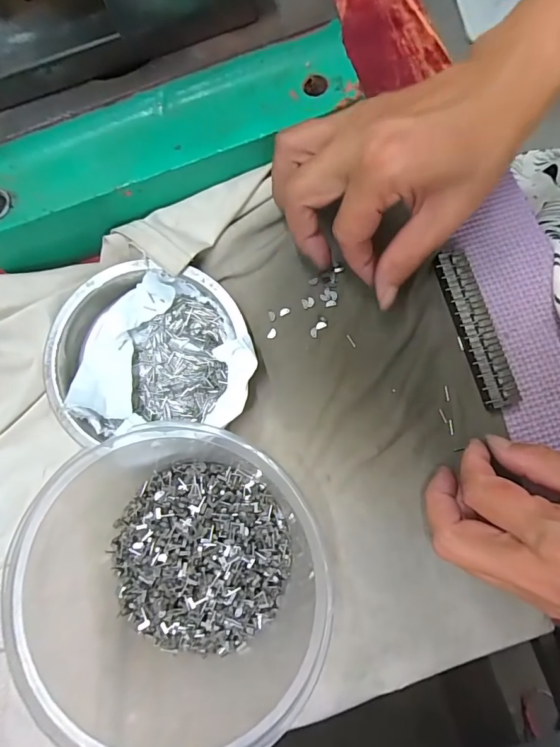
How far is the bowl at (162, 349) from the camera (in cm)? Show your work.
Opposite edges: (43, 357), (256, 357)
Physical span ≈ 13.3 cm
Apparent span = 256 − 43 = 213 px
Focal length ≈ 420 px
Depth = focal length × physical span ÷ apparent span = 420 × 13.3 ÷ 213 = 26.2 cm
